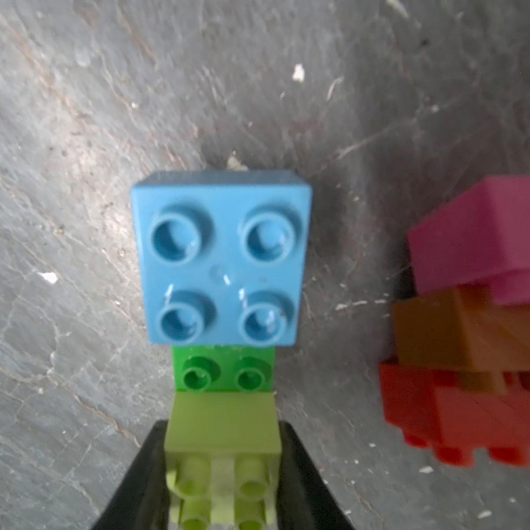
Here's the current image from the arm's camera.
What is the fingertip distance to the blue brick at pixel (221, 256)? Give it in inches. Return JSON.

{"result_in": 2.6}

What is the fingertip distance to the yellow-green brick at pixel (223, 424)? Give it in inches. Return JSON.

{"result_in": 0.6}

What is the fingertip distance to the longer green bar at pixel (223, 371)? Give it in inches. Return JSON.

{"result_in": 0.8}

